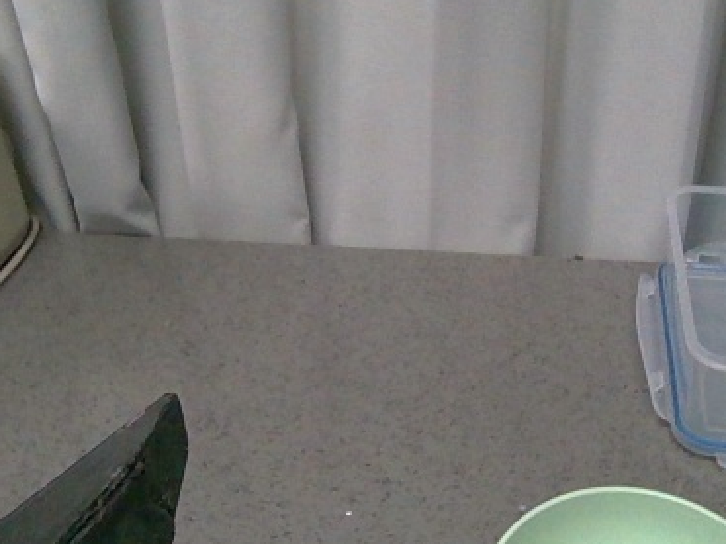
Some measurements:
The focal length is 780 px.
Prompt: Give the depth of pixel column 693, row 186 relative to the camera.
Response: 55.8 cm

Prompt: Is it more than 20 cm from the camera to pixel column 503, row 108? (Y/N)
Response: Y

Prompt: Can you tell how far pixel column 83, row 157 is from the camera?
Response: 63.4 cm

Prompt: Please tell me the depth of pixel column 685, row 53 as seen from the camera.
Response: 51.9 cm

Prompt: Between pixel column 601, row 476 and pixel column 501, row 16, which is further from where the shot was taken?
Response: Pixel column 501, row 16

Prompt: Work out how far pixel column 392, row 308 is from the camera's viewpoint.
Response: 57.5 cm

